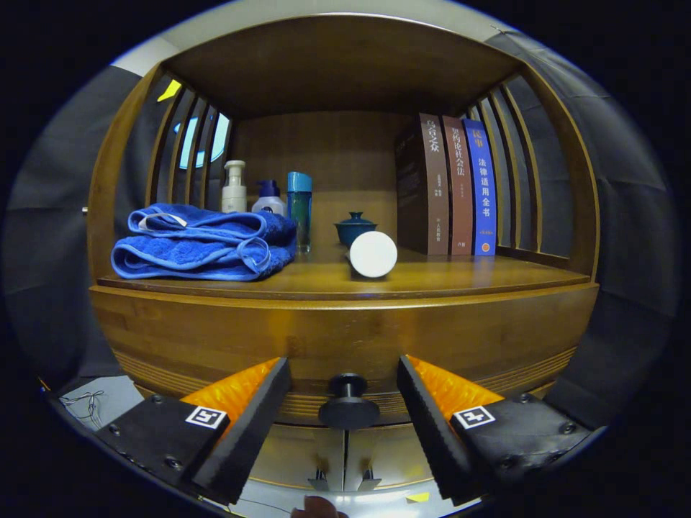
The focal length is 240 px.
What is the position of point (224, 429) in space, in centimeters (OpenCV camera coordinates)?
(-4.5, 7.2, 5.5)

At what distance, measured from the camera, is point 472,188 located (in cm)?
31.8

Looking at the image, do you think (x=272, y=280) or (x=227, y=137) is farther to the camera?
(x=227, y=137)

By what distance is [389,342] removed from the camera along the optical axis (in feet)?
0.446

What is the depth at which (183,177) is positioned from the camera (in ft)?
0.999

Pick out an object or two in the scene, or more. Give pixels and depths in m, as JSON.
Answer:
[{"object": "drawer knob", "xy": [348, 404], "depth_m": 0.104}, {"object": "folded blue towel", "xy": [203, 242], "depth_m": 0.177}, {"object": "lidded cup", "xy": [355, 226], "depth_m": 0.371}, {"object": "countertop", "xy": [455, 277], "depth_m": 0.185}, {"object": "white cylinder", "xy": [373, 253], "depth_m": 0.186}]

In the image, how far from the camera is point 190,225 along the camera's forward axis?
0.639 feet

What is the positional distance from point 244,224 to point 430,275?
0.590 feet

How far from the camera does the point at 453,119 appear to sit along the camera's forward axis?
0.297 m

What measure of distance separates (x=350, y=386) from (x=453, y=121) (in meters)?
0.435

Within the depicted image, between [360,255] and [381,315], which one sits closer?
[381,315]

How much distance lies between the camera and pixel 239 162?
34.4 centimetres

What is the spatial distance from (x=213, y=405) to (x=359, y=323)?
0.097m

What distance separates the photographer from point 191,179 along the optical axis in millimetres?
325

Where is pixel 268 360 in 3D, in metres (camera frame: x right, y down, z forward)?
(-0.050, 0.075, 0.135)

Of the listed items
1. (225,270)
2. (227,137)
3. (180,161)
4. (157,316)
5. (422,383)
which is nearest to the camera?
(422,383)

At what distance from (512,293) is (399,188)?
0.371 meters

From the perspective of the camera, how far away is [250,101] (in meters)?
0.364
